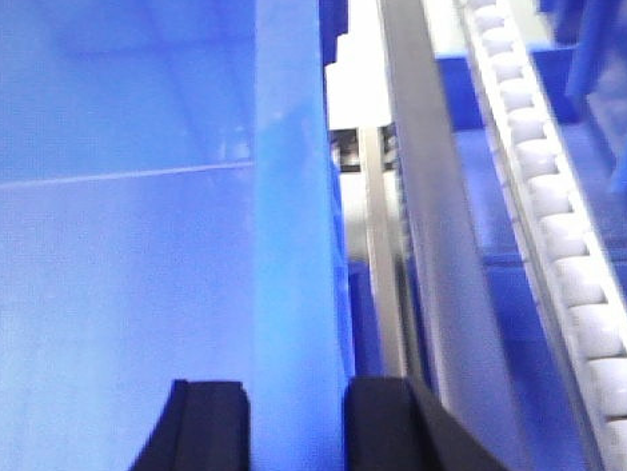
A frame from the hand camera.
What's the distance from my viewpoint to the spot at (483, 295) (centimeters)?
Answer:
36cm.
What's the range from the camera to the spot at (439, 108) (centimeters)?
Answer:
44cm.
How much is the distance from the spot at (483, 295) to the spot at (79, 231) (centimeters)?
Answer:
21cm.
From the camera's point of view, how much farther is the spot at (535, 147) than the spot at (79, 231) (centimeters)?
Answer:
18cm.
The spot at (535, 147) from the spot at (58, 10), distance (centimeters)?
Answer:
36cm.
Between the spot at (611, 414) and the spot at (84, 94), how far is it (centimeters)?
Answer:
31cm.
